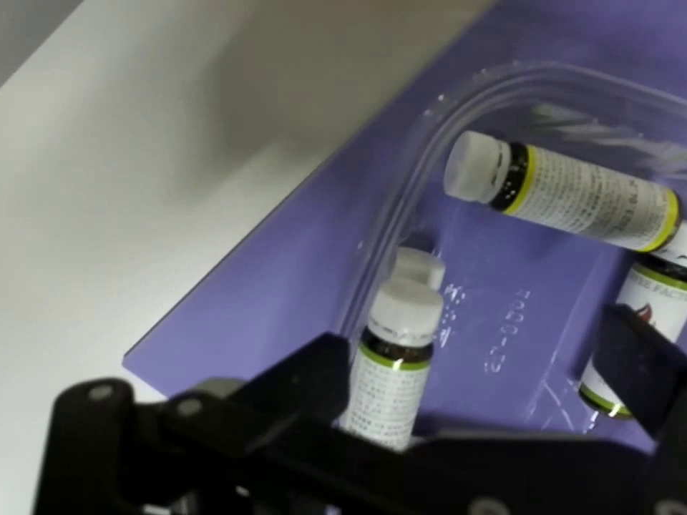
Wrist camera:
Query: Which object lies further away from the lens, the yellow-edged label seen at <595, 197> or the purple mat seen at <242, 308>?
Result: the purple mat
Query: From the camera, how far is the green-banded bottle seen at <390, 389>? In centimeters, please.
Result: 18.4 centimetres
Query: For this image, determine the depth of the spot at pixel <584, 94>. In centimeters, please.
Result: 18.2 centimetres
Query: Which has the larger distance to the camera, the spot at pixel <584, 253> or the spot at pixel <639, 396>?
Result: the spot at pixel <584, 253>
